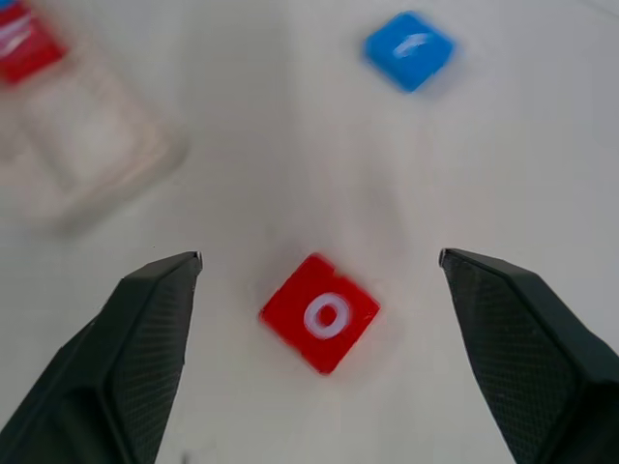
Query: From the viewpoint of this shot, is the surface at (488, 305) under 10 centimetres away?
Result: yes
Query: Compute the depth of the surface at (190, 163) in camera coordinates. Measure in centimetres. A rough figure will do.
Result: 18 centimetres
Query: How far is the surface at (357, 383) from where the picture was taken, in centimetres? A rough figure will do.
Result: 15 centimetres
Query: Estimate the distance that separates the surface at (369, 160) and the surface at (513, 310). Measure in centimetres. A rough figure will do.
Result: 13 centimetres
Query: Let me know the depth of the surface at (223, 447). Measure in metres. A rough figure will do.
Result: 0.14 metres
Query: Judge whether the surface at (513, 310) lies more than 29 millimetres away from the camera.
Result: yes
